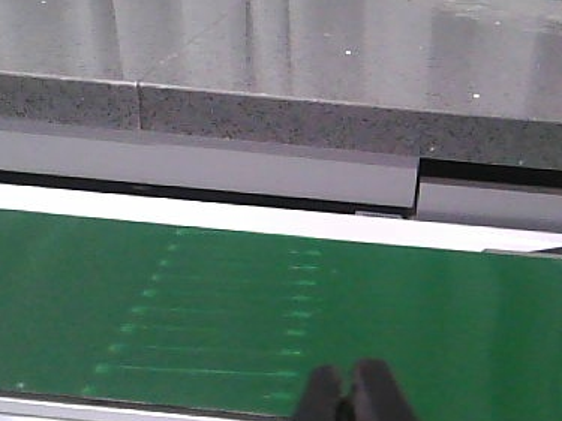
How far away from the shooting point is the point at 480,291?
0.37 meters

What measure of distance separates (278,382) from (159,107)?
332 millimetres

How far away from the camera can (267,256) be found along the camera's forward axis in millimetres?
394

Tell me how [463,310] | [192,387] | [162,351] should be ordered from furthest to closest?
[463,310]
[162,351]
[192,387]

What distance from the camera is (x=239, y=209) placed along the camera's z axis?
60.7 centimetres

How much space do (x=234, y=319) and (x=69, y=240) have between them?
0.12 m

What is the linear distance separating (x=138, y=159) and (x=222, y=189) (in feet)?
0.23

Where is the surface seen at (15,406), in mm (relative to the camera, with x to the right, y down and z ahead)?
(-101, 75, 294)

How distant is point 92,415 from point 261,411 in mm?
65

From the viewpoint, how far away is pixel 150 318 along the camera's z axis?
34.1 cm

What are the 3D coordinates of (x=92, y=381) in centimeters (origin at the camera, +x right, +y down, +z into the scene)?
(-7.4, 6.8, 30.0)

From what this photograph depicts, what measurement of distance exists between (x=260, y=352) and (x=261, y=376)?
0.054ft

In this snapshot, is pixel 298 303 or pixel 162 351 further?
pixel 298 303

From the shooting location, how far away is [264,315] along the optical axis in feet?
1.13

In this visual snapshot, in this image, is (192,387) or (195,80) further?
(195,80)

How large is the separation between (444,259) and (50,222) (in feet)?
0.72

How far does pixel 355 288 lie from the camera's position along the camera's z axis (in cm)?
36.7

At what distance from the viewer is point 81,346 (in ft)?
1.05

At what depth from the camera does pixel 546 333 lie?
13.19 inches

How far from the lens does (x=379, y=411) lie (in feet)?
0.31

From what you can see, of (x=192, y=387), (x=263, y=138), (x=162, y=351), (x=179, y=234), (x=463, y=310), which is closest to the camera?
(x=192, y=387)

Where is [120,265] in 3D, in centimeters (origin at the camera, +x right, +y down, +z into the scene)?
(-8.1, 2.8, 38.2)

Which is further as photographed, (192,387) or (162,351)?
(162,351)
